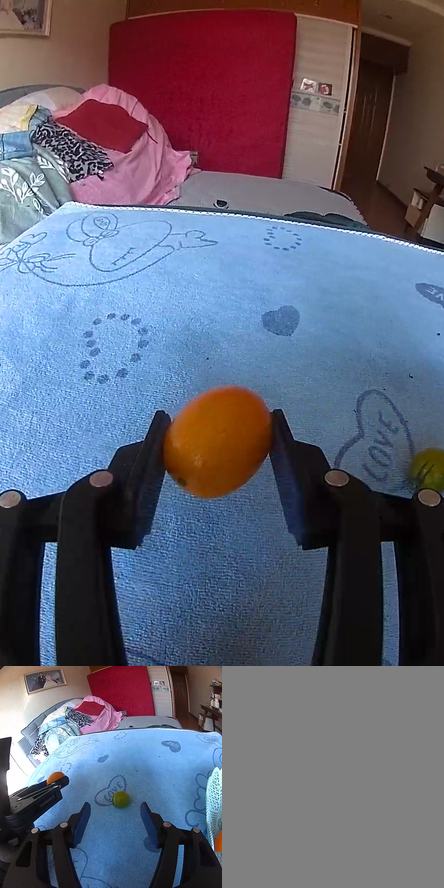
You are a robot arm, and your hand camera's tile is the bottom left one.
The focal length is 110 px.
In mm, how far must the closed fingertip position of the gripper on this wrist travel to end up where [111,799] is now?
72

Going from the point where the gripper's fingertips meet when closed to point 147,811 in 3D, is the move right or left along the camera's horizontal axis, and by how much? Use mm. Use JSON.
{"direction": "right", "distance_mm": 30}

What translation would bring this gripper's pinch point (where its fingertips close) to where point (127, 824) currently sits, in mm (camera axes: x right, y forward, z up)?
(20, 28, -40)

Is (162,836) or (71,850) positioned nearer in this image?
(162,836)

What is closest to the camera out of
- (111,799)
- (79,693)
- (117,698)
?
(111,799)

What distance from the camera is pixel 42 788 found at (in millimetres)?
128

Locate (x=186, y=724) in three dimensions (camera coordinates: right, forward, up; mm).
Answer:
(2157, 2184, 1543)

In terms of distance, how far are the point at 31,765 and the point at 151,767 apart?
1795 mm

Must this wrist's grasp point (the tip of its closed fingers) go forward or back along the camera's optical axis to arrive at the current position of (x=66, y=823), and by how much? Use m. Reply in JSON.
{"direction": "back", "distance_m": 0.053}

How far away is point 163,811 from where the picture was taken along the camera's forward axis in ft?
0.506

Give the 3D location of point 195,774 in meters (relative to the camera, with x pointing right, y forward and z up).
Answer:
(0.186, 0.179, 0.005)

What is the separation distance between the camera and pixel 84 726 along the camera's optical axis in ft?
3.585

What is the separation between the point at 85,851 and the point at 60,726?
3.733 ft

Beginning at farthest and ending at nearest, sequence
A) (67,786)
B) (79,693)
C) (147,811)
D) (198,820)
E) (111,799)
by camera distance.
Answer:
(79,693), (67,786), (111,799), (198,820), (147,811)

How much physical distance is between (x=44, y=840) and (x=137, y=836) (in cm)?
12.9

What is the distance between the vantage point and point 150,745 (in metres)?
0.303

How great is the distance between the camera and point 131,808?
17.7 cm

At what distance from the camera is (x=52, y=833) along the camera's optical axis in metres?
0.063

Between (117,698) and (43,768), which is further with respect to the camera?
(117,698)

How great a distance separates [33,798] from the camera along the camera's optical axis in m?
0.100

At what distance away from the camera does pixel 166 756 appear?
0.807 ft

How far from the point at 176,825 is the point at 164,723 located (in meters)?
1.698

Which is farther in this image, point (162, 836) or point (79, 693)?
point (79, 693)

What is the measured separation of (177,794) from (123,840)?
0.126 m

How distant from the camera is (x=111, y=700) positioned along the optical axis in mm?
2470

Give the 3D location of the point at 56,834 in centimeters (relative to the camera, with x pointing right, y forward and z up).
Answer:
(-4.2, 6.4, -4.3)

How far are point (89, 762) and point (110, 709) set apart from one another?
1845 mm
